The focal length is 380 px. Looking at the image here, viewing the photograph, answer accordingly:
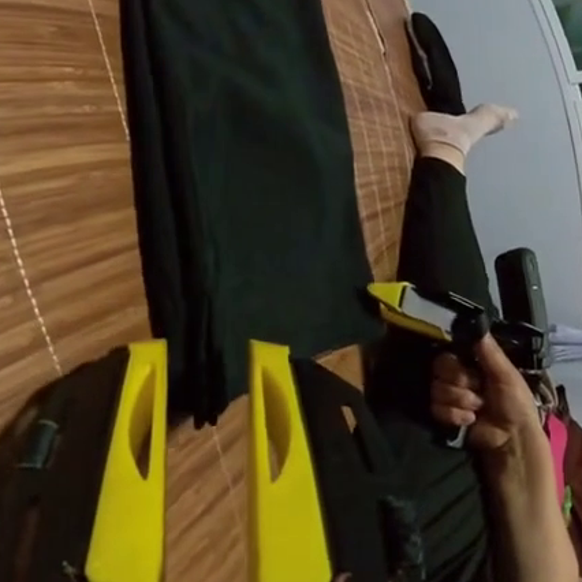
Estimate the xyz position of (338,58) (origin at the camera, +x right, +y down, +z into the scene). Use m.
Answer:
(0.090, -0.378, 0.581)

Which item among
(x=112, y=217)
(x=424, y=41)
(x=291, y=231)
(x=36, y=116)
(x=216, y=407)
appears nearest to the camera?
(x=36, y=116)

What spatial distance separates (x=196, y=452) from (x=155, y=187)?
18.4cm

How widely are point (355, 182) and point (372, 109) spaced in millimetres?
217

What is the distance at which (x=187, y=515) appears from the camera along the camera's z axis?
23.9 cm

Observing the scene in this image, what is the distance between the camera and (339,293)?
45.7cm

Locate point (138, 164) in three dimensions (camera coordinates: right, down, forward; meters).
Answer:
(-0.094, -0.084, 0.230)

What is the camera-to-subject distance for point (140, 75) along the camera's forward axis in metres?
0.227

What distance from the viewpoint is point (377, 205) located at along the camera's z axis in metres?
0.653

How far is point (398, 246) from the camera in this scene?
29.60 inches

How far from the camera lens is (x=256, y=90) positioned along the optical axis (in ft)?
1.141

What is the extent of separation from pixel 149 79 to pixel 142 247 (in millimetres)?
118

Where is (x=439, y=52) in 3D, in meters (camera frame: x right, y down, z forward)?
(0.589, -0.899, 1.295)

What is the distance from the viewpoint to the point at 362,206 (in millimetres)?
588

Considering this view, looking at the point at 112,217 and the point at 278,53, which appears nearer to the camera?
the point at 112,217

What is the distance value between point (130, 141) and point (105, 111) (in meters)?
0.025

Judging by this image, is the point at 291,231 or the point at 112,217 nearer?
the point at 112,217

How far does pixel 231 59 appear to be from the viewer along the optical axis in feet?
1.049

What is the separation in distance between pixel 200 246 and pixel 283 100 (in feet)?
0.747

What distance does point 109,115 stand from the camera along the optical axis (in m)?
0.212

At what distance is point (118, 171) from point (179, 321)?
0.336 feet

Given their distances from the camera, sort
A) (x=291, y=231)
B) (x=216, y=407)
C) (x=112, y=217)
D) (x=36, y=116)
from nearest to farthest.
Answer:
(x=36, y=116)
(x=112, y=217)
(x=216, y=407)
(x=291, y=231)
